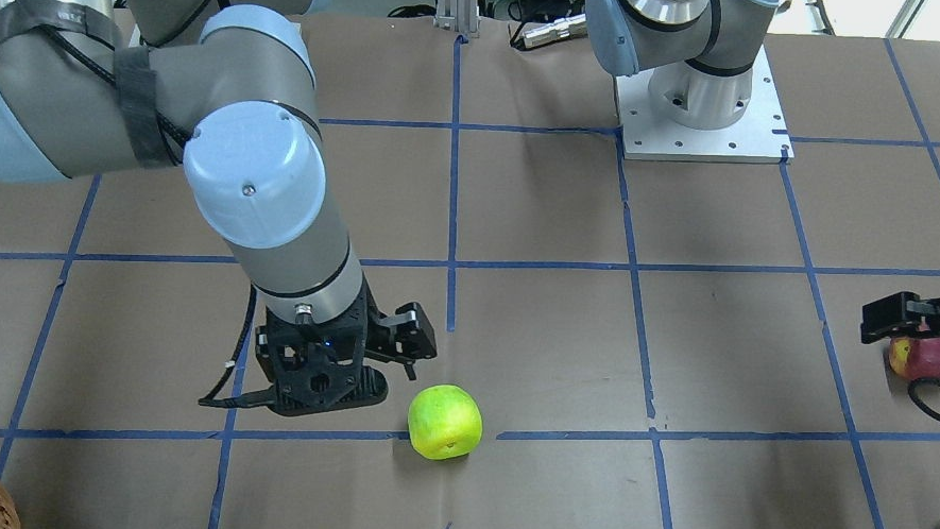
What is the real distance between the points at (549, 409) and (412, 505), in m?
0.193
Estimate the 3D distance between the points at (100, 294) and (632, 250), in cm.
68.3
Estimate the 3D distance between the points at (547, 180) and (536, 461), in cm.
41.5
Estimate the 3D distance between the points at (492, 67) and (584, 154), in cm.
21.7
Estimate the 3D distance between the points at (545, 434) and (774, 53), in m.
0.770
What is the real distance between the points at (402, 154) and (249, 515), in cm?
53.3
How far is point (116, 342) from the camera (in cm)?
89.8
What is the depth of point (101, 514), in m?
0.792
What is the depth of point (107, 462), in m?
0.819
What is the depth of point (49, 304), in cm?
91.1
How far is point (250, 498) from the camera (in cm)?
80.5
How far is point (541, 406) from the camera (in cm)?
87.6
